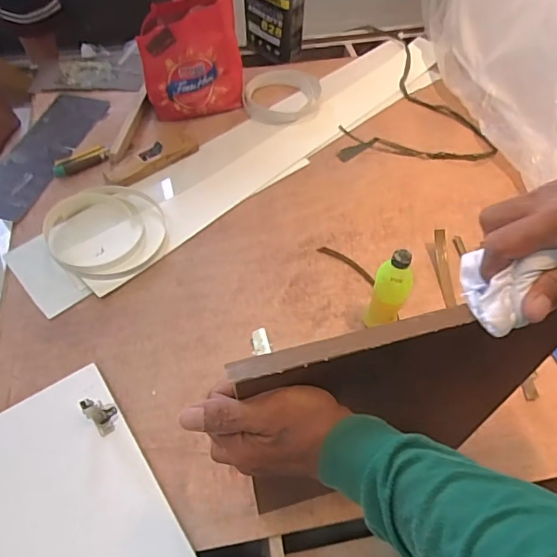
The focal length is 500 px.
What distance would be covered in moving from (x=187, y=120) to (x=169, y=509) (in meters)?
0.951

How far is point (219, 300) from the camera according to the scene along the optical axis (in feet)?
3.235

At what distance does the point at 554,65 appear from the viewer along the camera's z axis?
114.3 centimetres

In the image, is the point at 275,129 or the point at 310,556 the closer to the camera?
the point at 310,556

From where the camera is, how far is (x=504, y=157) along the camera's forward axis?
48.33 inches

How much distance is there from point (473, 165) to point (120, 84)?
994 mm

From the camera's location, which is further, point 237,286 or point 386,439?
point 237,286

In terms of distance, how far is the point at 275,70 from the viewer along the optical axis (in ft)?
4.813

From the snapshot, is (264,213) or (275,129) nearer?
(264,213)

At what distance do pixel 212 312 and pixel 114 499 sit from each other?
1.204ft

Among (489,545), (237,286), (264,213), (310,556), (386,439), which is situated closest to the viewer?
(489,545)

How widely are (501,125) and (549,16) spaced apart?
250 millimetres

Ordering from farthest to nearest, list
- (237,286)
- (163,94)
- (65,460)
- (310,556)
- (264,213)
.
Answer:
(163,94) > (264,213) > (237,286) > (310,556) > (65,460)

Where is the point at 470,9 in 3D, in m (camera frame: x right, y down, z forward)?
(0.518, -0.727, 1.345)

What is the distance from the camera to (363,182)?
1197 millimetres

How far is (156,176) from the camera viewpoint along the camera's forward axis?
1.191m

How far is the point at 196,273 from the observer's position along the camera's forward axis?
103.2cm

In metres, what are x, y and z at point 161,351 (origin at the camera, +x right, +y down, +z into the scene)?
(-0.220, 0.138, 0.937)

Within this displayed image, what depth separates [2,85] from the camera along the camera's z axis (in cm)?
178.3

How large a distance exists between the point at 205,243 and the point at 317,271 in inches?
9.83

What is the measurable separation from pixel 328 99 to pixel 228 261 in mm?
622

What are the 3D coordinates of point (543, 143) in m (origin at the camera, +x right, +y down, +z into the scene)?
(0.615, -0.313, 1.154)

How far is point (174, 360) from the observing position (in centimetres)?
92.5
